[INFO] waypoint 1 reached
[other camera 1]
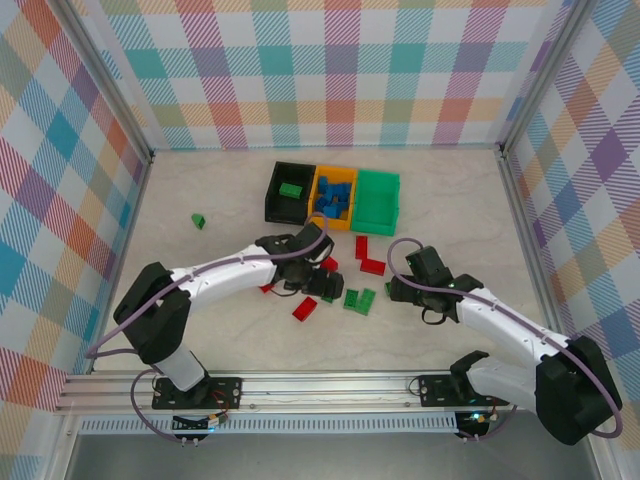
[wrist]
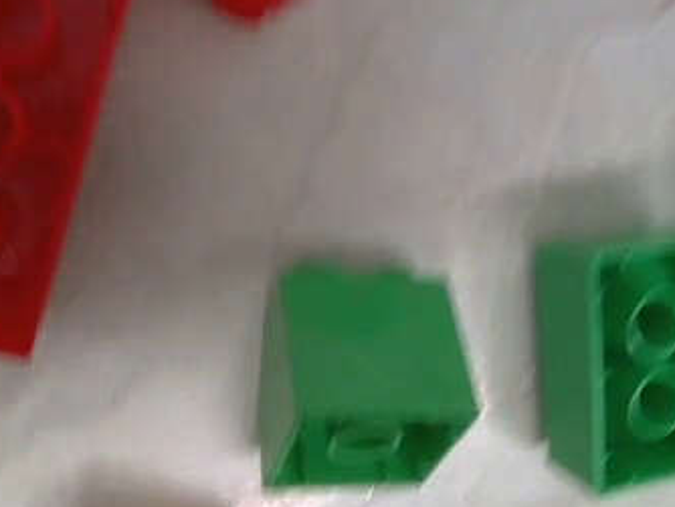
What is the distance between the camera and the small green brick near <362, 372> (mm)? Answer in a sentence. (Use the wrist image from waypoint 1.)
The camera is 130 millimetres from the small green brick near <362, 372>.

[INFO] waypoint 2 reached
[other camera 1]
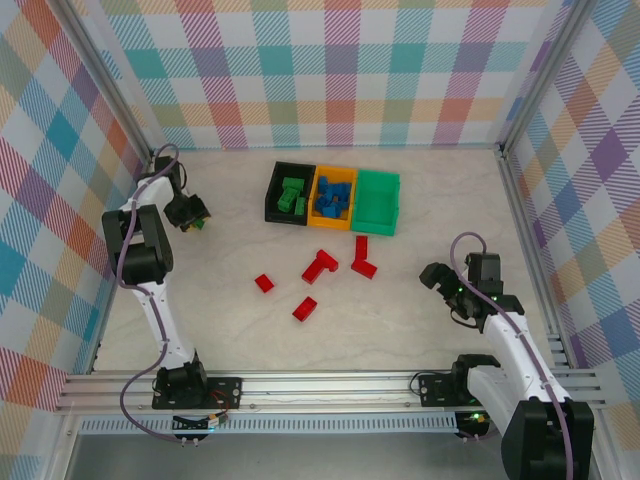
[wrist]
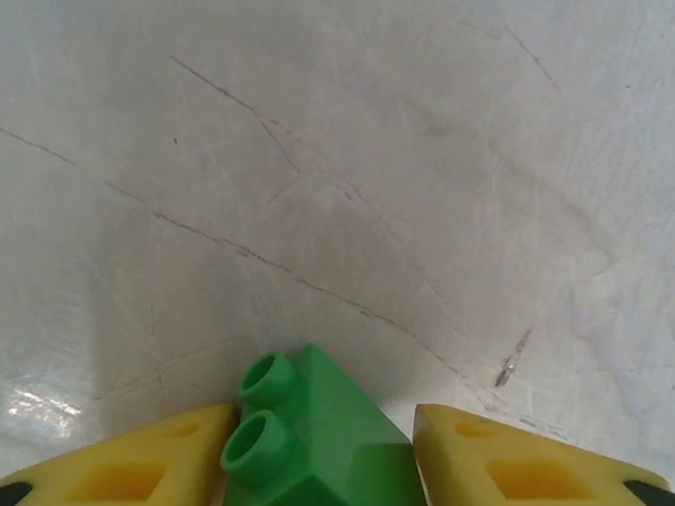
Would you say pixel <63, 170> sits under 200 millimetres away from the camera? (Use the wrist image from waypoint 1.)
yep

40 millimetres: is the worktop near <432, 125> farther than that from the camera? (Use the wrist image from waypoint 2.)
yep

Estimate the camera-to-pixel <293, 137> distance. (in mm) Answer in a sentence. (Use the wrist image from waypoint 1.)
I'd estimate 150 millimetres.

